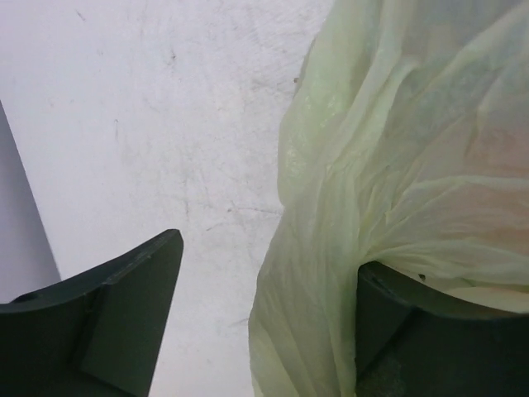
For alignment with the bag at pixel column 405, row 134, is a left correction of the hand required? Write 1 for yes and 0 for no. 0
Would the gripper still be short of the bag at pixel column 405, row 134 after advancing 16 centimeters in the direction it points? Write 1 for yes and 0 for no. 0
